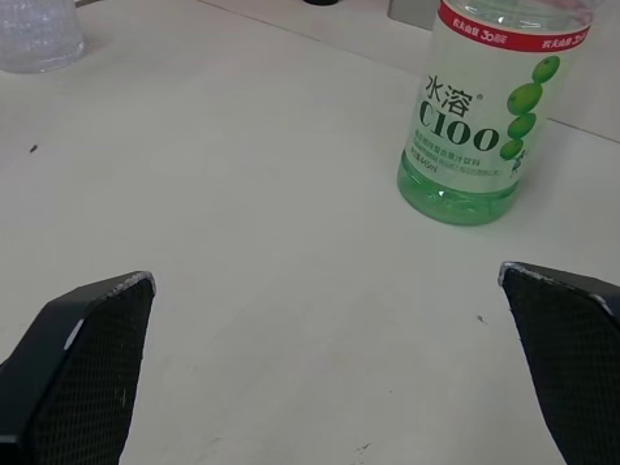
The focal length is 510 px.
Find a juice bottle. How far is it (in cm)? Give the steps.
Position in the image: (502, 93)
Endpoints: (428, 55), (559, 87)
Size in the image = √((559 - 428)² + (87 - 55)²) = 135 px
Actual size ≈ 5.8 cm
Distance = focal length × actual size / size in the image = 510 × 5.8 / 135 = 21.9 cm
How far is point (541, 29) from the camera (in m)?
0.20
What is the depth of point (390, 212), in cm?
27.1
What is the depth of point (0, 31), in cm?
34.3
